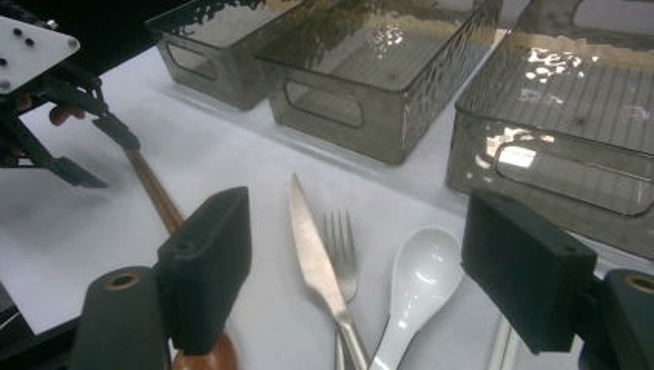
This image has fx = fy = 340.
<question>distance camera the surface at (x=130, y=136)
Use centimeters.</question>
<answer>About 31.6 cm.</answer>
<question>Looking at this photo, is the surface at (x=185, y=76) farther from the camera than the surface at (x=428, y=235)?</question>
<answer>Yep.</answer>
<question>Which one is more distant from the lens: the surface at (x=349, y=167) or the surface at (x=454, y=167)?</question>
<answer>The surface at (x=349, y=167).</answer>
<question>how far away is the surface at (x=117, y=244) from the camera in this shot
Use centimeters.</question>
<answer>About 27.6 cm.</answer>
<question>How much distance separates the camera from the surface at (x=559, y=184), in centimeters?</question>
<answer>About 25.2 cm.</answer>
